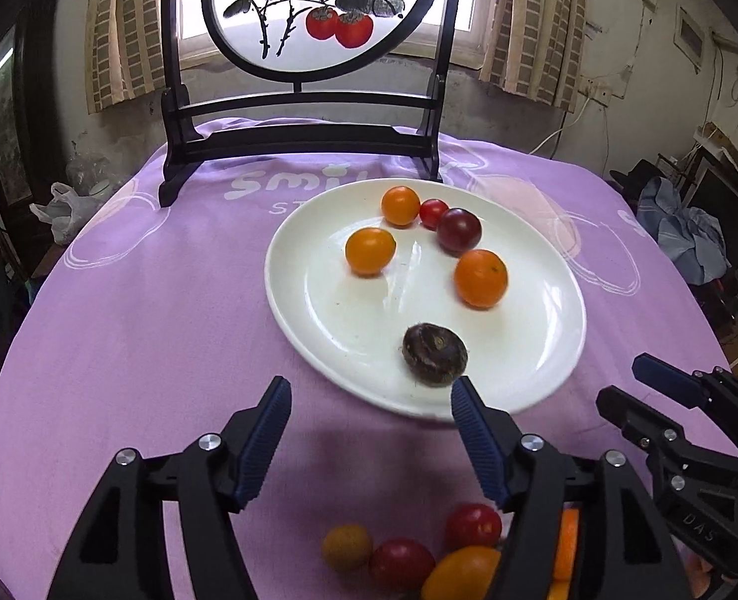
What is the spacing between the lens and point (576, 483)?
58mm

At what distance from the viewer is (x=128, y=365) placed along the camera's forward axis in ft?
0.561

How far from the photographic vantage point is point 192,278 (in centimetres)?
23.1

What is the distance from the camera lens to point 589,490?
57 millimetres

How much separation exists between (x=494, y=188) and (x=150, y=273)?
413 millimetres

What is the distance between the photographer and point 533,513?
0.048 meters

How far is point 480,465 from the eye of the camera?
0.261 ft

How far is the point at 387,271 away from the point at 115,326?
0.238m

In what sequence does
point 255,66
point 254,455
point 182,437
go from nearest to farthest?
1. point 254,455
2. point 182,437
3. point 255,66

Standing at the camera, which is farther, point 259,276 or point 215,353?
point 259,276

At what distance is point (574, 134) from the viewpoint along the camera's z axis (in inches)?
32.96

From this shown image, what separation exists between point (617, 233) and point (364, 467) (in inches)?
18.41

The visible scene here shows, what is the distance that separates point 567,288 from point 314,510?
25.3cm

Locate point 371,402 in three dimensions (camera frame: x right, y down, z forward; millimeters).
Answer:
(1, 51, 146)

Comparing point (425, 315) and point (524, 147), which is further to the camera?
point (524, 147)

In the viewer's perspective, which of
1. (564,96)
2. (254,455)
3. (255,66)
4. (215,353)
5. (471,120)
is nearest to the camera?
(254,455)

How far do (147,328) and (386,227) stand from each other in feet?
0.762

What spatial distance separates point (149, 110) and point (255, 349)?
1.141 metres

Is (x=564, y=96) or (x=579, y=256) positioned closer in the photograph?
(x=579, y=256)

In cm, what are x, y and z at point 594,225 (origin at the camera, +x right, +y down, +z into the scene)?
(32.6, -11.0, 34.5)

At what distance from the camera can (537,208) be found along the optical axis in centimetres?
34.8

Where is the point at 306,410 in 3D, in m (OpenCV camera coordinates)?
(-0.038, 0.066, 0.174)

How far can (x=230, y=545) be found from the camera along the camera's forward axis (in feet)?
0.137
